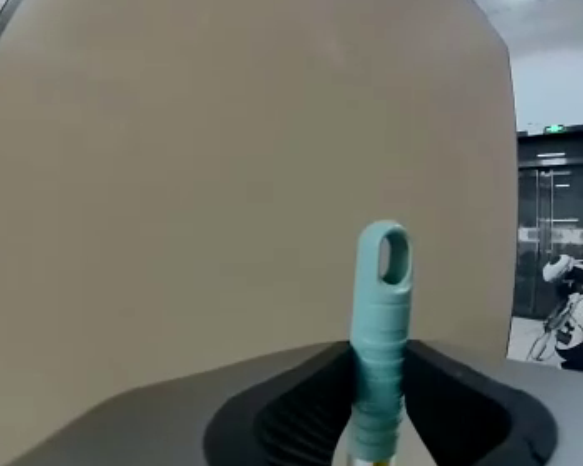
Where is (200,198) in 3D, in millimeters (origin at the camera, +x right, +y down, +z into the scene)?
(-69, -24, 195)

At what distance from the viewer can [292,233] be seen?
0.738 ft

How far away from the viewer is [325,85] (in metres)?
0.227

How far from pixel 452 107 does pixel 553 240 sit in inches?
150.47

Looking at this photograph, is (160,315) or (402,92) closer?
(160,315)

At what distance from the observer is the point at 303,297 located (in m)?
0.231

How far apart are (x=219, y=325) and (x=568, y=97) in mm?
4711

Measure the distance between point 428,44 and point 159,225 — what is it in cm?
42.7

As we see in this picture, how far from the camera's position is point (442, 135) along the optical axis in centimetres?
30.5

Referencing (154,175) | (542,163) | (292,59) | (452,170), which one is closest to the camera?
(154,175)

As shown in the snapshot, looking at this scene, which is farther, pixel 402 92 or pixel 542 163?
pixel 542 163

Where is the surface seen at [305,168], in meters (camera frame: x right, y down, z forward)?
(0.011, -0.058, 0.226)

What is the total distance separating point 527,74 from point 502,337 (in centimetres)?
462.1

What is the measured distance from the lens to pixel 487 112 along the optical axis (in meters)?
0.367

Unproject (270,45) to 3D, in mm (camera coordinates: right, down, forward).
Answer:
(-30, -168, 203)

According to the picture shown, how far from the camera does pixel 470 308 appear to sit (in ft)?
1.176

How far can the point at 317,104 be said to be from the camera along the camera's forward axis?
0.741 ft

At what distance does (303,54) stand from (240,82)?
7.4cm

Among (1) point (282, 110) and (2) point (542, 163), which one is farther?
(2) point (542, 163)

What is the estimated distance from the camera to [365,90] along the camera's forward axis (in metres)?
0.247

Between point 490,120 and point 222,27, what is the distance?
508mm

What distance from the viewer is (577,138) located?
1.829 m

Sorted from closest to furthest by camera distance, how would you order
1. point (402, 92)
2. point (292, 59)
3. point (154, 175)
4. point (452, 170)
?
point (154, 175)
point (292, 59)
point (402, 92)
point (452, 170)
